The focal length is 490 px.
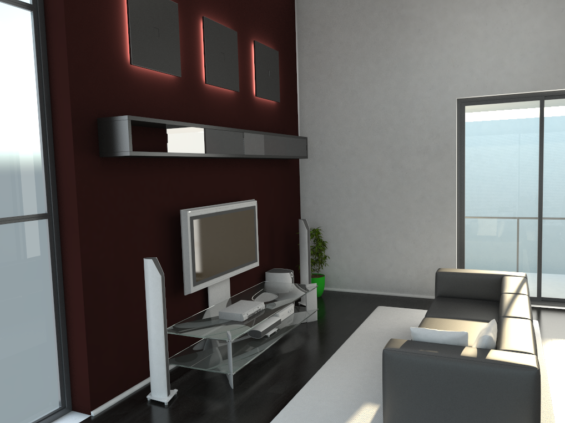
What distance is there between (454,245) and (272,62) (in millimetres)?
3430

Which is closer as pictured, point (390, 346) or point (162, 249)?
point (390, 346)

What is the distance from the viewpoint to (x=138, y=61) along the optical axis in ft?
13.6

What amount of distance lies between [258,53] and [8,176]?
3595 mm

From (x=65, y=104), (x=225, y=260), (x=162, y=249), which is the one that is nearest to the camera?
(x=65, y=104)

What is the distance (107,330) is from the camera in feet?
12.9

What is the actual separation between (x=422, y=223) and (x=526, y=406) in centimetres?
406

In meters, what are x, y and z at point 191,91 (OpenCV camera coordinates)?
(-0.91, -1.20, 4.92)

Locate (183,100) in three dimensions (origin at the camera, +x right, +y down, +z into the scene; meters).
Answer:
(-0.96, -1.09, 4.82)

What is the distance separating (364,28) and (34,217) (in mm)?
5120

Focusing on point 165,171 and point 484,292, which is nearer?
point 165,171

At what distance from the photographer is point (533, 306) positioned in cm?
626

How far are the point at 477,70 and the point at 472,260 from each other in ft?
8.20

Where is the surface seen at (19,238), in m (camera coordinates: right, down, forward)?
(-1.85, 0.19, 3.45)

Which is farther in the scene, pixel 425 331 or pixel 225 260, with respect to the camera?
pixel 225 260

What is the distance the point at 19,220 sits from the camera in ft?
11.3

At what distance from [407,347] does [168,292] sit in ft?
7.78

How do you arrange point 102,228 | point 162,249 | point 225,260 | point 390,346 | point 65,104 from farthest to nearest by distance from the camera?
1. point 225,260
2. point 162,249
3. point 102,228
4. point 65,104
5. point 390,346

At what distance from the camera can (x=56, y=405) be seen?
3753mm

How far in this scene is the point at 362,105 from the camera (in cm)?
696

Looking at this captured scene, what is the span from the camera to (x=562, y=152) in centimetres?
610

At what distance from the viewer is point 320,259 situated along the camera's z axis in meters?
7.45

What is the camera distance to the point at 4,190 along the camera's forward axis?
3.35 m
